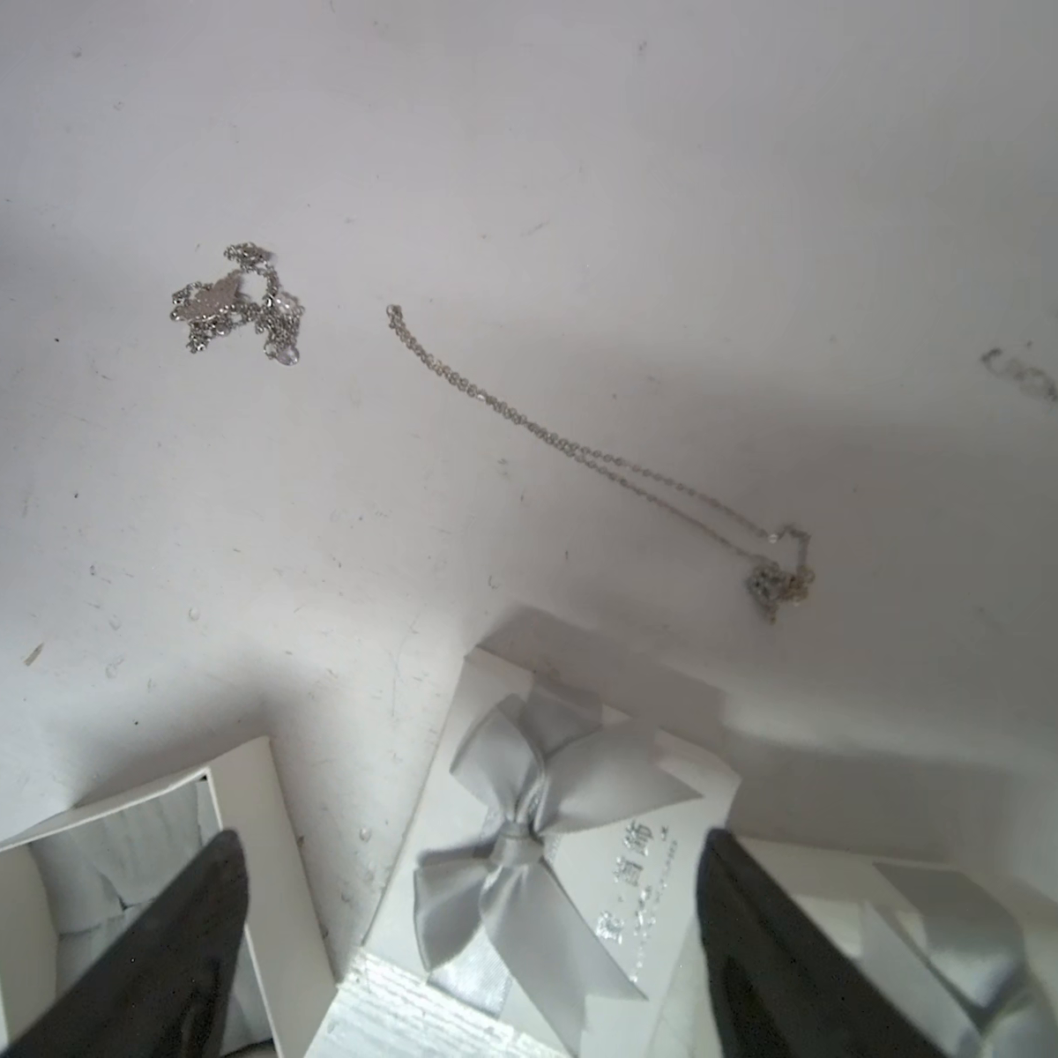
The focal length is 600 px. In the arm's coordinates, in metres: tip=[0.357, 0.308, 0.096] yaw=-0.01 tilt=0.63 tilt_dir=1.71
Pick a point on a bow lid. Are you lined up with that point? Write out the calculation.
Bow lid: at (545, 826)
Going straight down, the gripper lands at: (498, 776)
Offset right in the picture ≈ 0.011 m
Offset up in the picture ≈ -0.011 m
Picture right, in the arm's axes = (cos(yaw), sin(yaw)) = (cos(-0.01), sin(-0.01)) = (1.000, -0.010)
Picture up, in the arm's axes = (-sin(yaw), cos(yaw)) = (0.010, 1.000)
Move = offset right × picture right + offset up × picture up = 0.011 × (1.000, -0.010) + (-0.011) × (0.010, 1.000) = (0.011, -0.011) m
Target = tip + move = (0.357, 0.308) + (0.011, -0.011) = (0.368, 0.297) m
Distance to move = √(0.011² + (-0.011)²) = 0.016 m
Lined up (within 0.02 m)? 0.016 < 0.02, so yes
